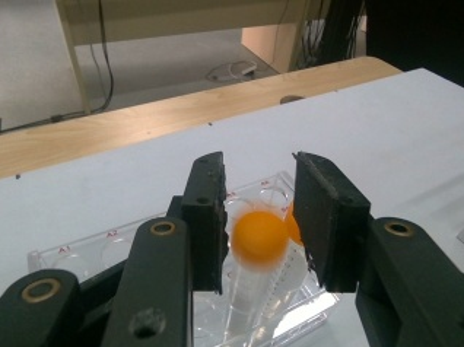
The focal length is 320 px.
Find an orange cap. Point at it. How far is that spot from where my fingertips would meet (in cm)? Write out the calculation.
Where the fingertips would meet: at (255, 180), depth ≈ 11.2 cm
Orange cap: at (258, 244), depth ≈ 10.0 cm
Ahead = object depth - fingertip depth = 10.0 - 11.2 = -1.2 cm
Right of the fingertips ≈ 0.0 cm
Down from the fingertips ≈ 2.0 cm
Total distance = √(ahead² + right² + down²) = √((-1.2)² + 0.0² + 2.0²) = 2.3 cm
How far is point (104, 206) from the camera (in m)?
0.27
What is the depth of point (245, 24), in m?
1.57
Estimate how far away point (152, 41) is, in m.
2.21
